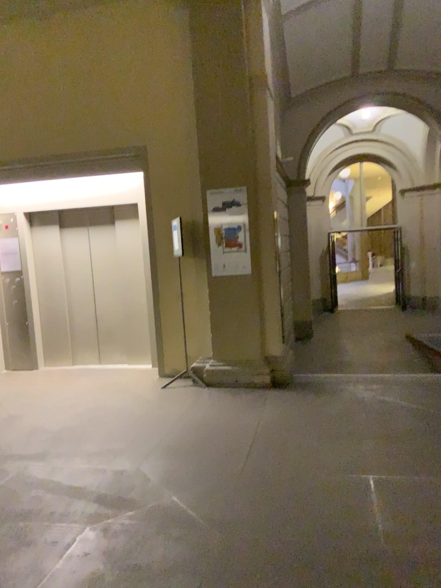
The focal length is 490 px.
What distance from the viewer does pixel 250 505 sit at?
269cm

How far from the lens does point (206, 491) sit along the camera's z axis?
113 inches

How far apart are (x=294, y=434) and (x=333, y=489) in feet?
2.82

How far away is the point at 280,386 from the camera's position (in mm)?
4898

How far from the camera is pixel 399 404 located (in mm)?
4113

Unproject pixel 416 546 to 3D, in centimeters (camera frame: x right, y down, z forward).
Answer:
(91, 120, 226)

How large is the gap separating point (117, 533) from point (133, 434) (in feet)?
4.44

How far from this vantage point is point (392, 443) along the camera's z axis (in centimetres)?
337

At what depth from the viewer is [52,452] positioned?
141 inches

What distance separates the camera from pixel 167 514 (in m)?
2.65

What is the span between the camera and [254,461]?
3.22 m

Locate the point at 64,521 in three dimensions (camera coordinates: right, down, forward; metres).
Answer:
(-0.85, 1.27, 2.66)

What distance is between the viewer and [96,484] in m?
3.05

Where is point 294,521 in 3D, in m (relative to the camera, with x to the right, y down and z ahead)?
(0.38, 1.20, 2.51)
